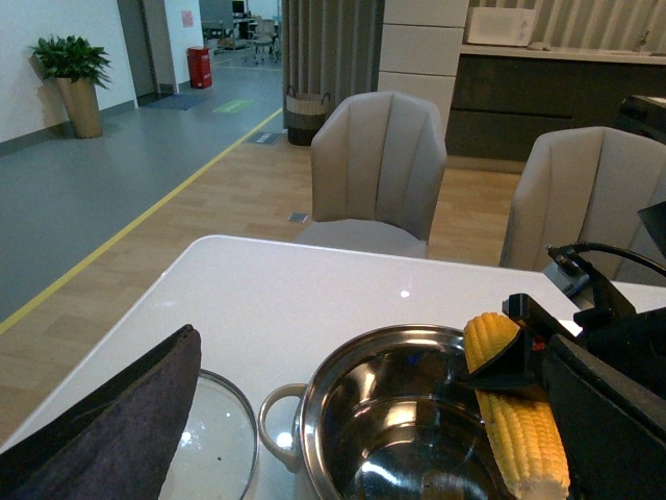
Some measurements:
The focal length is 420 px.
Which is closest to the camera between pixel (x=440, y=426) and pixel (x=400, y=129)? Pixel (x=440, y=426)
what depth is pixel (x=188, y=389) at 3.7 inches
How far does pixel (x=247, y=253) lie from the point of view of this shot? 32.7 inches
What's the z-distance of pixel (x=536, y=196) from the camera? 43.1 inches
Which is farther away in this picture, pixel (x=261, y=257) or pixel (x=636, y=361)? Pixel (x=261, y=257)
